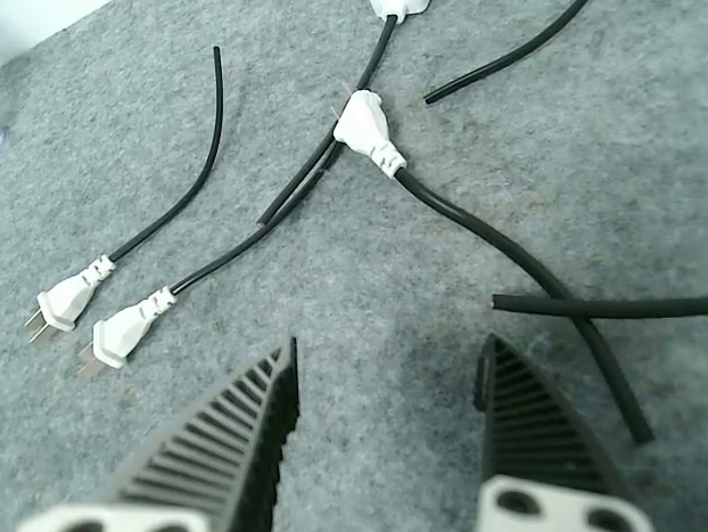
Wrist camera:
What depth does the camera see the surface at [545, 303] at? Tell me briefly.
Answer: 17 cm from the camera.
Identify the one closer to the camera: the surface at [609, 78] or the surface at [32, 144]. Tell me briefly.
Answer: Going with the surface at [609, 78].
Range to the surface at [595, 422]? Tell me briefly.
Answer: Around 15 cm.
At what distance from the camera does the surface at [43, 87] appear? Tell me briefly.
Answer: Looks like 35 cm.
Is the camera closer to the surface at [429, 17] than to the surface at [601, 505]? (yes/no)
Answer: No.
